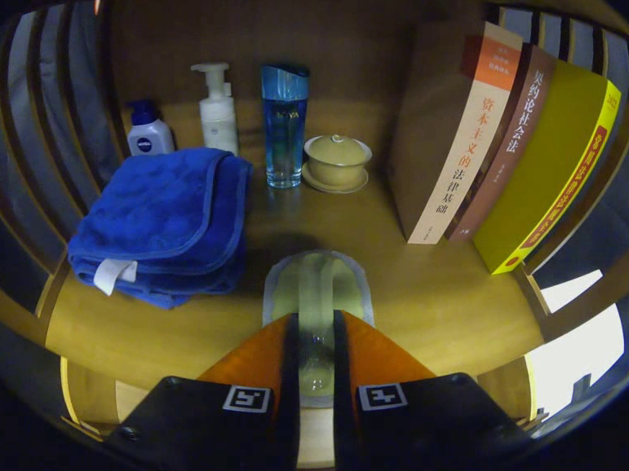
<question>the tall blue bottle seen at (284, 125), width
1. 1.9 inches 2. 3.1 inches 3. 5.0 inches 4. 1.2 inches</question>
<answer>1</answer>
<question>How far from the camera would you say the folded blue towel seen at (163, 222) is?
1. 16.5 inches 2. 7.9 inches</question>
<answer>2</answer>
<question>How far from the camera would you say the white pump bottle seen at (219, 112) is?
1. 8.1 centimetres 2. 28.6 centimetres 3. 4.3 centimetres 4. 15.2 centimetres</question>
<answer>2</answer>
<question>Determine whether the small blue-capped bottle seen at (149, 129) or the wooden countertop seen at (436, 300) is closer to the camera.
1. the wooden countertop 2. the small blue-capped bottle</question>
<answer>1</answer>
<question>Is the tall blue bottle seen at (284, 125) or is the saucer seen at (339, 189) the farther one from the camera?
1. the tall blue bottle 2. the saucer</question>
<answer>2</answer>
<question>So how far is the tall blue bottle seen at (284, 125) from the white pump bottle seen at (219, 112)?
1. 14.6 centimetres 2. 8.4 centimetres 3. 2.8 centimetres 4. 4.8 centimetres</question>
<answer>2</answer>
